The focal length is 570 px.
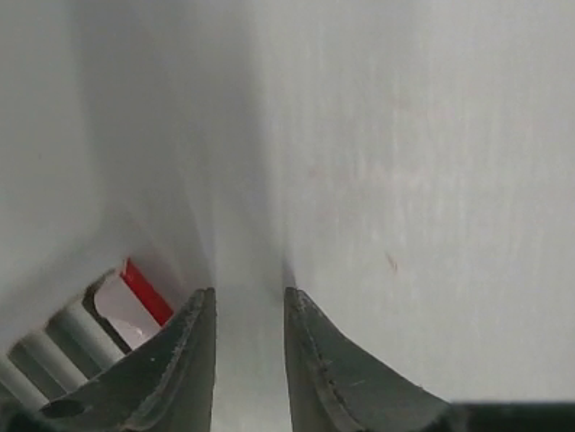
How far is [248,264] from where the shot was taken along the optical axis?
148 mm

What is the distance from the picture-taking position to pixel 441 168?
14.4 cm

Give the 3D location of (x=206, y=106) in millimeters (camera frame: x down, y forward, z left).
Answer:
(-26, 135, 19)

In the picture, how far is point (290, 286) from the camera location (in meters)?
0.150

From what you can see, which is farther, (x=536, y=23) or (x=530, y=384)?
(x=530, y=384)

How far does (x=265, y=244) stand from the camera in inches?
5.77

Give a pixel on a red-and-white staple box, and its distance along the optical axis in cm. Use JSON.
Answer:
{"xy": [93, 329], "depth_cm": 15.0}

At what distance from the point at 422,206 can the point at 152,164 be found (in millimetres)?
68

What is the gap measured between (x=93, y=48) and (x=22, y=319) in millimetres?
74

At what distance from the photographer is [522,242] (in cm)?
15.2

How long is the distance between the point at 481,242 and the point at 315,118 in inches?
2.18

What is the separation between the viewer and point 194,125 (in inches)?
5.34

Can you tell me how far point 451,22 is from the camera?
0.437 feet

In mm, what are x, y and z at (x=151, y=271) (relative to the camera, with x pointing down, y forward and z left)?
(15, 146, 36)

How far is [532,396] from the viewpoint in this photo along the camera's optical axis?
0.168 m

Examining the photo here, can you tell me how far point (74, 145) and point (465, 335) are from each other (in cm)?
11.6

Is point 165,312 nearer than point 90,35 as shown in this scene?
No

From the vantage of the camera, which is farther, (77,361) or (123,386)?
(77,361)
